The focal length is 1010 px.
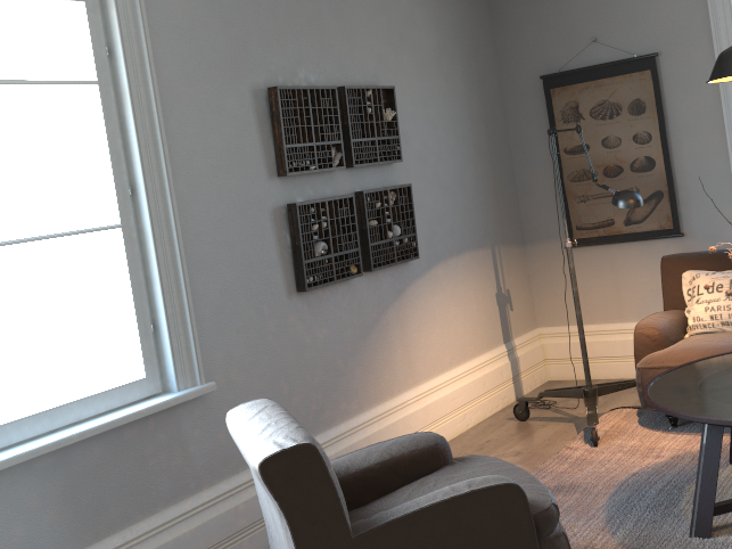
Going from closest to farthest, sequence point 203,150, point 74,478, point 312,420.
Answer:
point 74,478 < point 203,150 < point 312,420

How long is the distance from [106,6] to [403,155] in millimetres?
2068

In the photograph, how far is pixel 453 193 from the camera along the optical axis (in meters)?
6.01

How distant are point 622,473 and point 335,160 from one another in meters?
2.00

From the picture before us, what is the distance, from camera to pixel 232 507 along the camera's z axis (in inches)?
167

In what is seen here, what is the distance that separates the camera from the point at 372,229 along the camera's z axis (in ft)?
17.0

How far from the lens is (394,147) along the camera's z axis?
5.42 metres

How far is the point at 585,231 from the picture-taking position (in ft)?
21.2

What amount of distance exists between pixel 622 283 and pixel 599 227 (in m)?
0.39

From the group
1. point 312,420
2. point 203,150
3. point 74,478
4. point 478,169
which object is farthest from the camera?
point 478,169

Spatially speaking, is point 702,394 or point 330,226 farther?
point 330,226

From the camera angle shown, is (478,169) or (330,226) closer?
(330,226)

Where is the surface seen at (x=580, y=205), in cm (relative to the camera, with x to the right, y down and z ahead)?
(138, -44, 644)

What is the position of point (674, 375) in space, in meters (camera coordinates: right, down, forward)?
(1.30, 0.42, 4.21)

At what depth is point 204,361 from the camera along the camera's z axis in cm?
422

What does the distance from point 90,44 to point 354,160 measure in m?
1.58

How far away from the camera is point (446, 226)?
5.91m

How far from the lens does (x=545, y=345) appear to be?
22.1 ft

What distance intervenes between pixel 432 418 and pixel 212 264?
179 centimetres

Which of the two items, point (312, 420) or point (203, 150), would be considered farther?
point (312, 420)

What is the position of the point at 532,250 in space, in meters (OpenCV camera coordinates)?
(1.11, -0.16, 6.72)

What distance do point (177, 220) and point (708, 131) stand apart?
3.42 metres

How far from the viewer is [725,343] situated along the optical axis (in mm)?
4902
